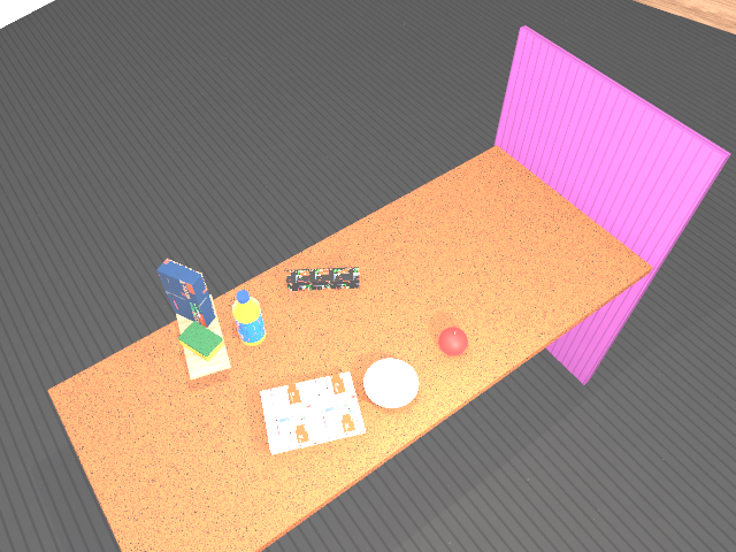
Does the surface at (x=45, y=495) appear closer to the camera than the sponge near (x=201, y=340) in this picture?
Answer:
no
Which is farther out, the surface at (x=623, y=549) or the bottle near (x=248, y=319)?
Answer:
the surface at (x=623, y=549)
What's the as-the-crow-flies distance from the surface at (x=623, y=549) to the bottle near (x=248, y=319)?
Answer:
1.36 meters
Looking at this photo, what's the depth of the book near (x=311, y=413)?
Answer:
1.43 meters
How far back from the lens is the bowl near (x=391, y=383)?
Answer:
1.50 meters
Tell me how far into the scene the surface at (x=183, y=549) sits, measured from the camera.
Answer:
1.27 meters
